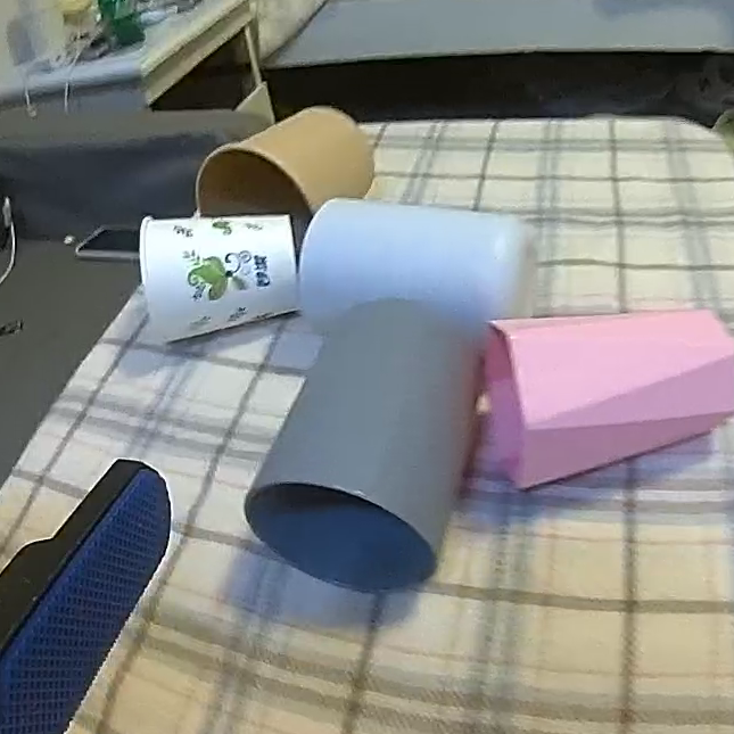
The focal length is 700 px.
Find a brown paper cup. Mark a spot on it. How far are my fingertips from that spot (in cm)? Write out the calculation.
Where the fingertips would meet: at (471, 460), depth ~ 12.9 cm
Brown paper cup: at (311, 162), depth ~ 39.2 cm
Ahead = object depth - fingertip depth = 39.2 - 12.9 = 26.3 cm
Right of the fingertips ~ -8.9 cm
Down from the fingertips ~ -9.6 cm
Total distance = sqrt(ahead**2 + right**2 + down**2) = sqrt(26.3**2 + (-8.9)**2 + (-9.6)**2) = 29.4 cm
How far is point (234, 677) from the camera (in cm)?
21.6
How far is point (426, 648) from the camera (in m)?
0.225
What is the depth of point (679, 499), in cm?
26.6
